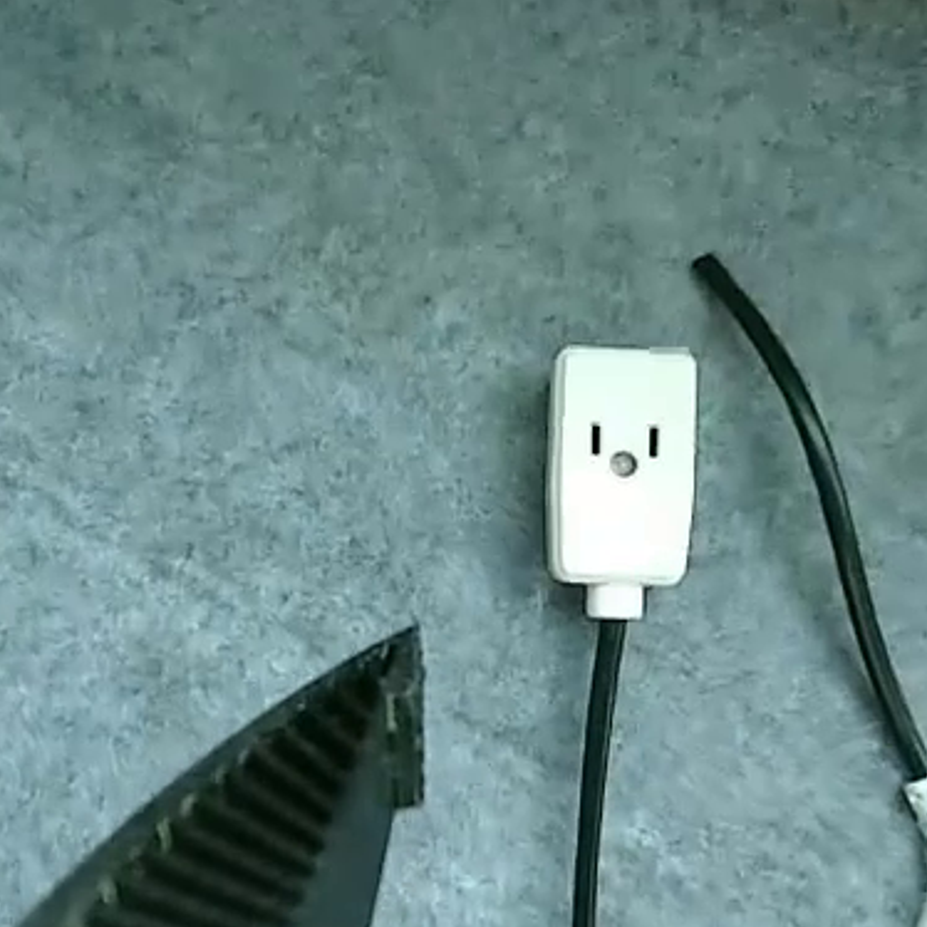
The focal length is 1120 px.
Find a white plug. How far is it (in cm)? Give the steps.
Location: (620, 479)
Endpoints: (616, 619), (625, 351)
Size in pixels = sqrt((625 - 616)^2 + (619 - 351)^2) = 268 px
Physical size ≈ 5.5 cm
Distance = focal length * physical size / size in pixels = 1120 * 5.5 / 268 = 23.0 cm
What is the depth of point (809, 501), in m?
0.248
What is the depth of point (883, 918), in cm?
23.8
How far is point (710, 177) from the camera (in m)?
0.257
